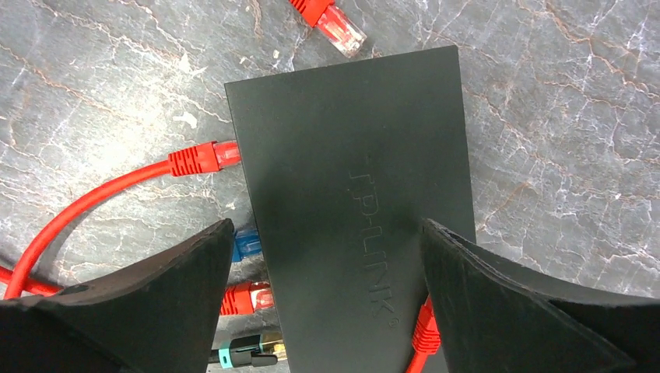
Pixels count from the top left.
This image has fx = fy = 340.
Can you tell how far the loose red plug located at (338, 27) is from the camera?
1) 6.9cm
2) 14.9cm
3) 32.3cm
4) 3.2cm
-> 2) 14.9cm
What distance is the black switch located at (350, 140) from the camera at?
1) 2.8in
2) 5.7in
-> 2) 5.7in
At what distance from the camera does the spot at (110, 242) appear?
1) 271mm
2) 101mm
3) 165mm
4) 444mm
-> 3) 165mm
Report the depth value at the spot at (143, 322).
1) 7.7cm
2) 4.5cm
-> 1) 7.7cm
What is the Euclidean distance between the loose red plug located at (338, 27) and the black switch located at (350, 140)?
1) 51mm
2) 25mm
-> 1) 51mm
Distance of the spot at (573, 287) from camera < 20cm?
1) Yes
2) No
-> 1) Yes
